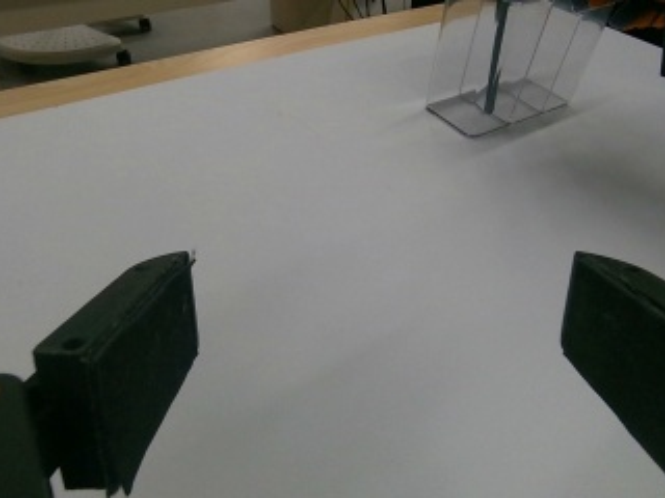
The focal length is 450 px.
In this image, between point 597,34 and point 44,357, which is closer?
point 44,357

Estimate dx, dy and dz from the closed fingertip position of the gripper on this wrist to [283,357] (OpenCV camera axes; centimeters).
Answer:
(-3.3, 4.4, 10.1)

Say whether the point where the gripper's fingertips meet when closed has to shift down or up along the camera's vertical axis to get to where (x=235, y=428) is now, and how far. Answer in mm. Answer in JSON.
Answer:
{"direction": "down", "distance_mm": 69}

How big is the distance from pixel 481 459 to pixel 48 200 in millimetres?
287

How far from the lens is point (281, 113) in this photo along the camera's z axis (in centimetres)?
37.2

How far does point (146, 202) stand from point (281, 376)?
6.01 inches

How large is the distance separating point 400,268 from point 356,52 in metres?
0.294

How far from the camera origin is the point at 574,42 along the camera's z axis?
34.4cm

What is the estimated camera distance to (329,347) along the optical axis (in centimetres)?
21.9

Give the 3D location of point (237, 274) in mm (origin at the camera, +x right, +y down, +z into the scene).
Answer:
(-52, 14, 249)

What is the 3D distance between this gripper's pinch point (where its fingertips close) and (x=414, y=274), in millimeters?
146

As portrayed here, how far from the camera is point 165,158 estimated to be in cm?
32.1

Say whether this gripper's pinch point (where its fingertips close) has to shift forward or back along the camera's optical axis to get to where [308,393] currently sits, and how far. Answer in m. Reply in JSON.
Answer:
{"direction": "forward", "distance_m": 0.089}

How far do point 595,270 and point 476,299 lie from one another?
6.33 inches

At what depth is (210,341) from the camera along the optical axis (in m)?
0.219

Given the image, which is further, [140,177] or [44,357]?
[140,177]

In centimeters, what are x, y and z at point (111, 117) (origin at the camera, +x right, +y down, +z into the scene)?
(-17.6, -10.5, 35.6)

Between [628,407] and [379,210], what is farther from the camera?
[379,210]

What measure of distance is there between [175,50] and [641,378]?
6.672ft

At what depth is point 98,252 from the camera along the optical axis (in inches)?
10.11

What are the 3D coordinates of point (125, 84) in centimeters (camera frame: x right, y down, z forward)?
(-19.8, -15.8, 43.0)

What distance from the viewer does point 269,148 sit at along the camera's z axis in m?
0.335

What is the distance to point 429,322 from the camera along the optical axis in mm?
232

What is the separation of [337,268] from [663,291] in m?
0.187

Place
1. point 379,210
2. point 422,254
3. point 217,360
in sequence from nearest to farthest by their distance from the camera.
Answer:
point 217,360 < point 422,254 < point 379,210

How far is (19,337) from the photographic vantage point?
21.5 cm

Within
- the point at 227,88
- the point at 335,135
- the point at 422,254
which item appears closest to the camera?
the point at 422,254
